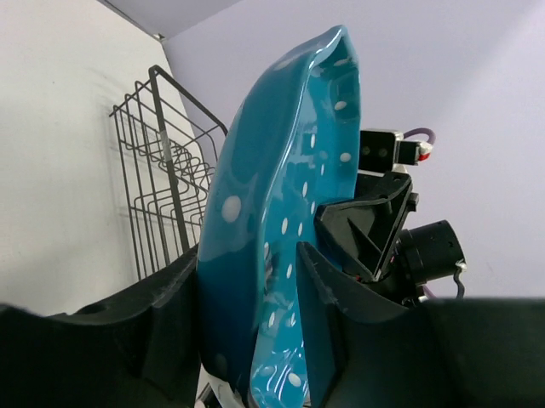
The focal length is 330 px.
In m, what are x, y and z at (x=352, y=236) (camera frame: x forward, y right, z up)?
(0.246, 0.062, -0.020)

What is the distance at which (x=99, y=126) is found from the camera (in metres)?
0.49

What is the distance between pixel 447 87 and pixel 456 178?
20.2 cm

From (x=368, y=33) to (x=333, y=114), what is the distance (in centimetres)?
67.5

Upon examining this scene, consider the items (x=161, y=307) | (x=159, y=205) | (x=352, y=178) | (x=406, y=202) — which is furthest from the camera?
(x=159, y=205)

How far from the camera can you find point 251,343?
0.10m

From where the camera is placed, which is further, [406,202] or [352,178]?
[406,202]

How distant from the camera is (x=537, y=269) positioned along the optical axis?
71.7 cm

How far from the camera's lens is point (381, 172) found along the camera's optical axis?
0.33 m

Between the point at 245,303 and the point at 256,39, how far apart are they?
0.85m

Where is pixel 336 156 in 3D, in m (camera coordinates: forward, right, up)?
(0.228, 0.046, 0.036)

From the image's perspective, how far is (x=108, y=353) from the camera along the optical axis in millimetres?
54

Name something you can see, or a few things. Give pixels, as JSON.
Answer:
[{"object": "plate", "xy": [282, 170]}]

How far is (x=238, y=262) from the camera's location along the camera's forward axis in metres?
0.10

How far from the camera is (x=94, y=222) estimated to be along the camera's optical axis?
16.59 inches

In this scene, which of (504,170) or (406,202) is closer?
(406,202)

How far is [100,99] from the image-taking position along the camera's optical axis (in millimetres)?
515

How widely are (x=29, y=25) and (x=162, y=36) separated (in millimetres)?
477
